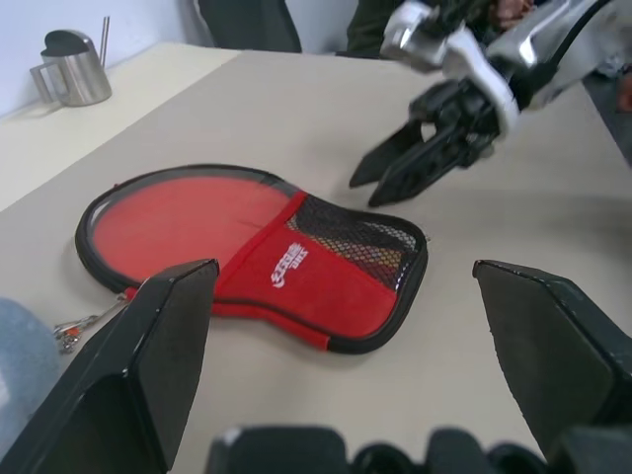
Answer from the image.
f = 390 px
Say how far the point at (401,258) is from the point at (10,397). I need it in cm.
23.8 cm
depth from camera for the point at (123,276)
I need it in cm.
27.5 cm
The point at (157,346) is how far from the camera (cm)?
6.5 cm
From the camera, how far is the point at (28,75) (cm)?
57.7 cm
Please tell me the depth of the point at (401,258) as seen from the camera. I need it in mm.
292 mm
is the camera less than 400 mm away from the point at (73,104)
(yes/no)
no
